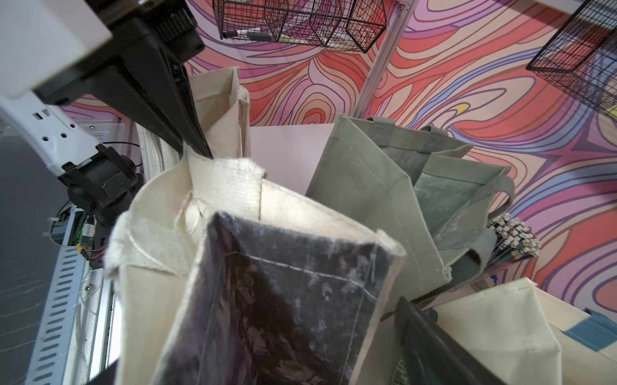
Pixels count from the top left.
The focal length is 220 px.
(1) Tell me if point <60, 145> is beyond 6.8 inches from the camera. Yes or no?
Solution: Yes
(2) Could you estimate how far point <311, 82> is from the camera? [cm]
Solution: 72.6 centimeters
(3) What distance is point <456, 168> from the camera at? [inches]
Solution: 12.9 inches
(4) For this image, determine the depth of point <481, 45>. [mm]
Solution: 516 millimeters
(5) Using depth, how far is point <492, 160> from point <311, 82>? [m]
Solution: 0.547 meters
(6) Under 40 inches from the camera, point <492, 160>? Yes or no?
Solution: Yes
